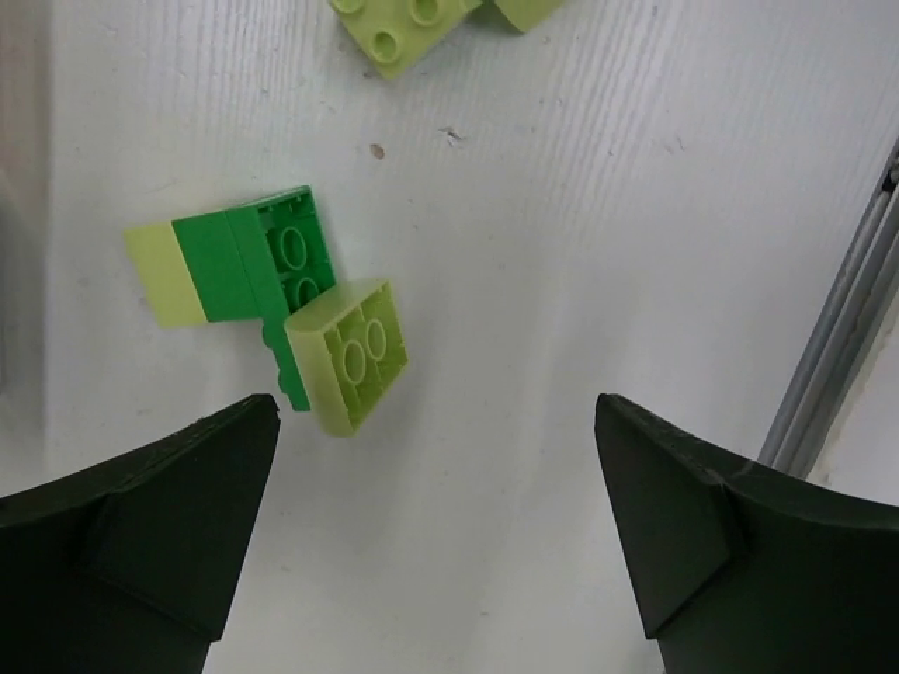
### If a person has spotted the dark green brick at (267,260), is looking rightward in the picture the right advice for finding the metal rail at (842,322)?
Yes

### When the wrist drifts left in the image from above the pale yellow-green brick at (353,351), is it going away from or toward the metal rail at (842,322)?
Away from

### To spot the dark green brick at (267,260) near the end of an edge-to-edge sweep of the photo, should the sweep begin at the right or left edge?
Right

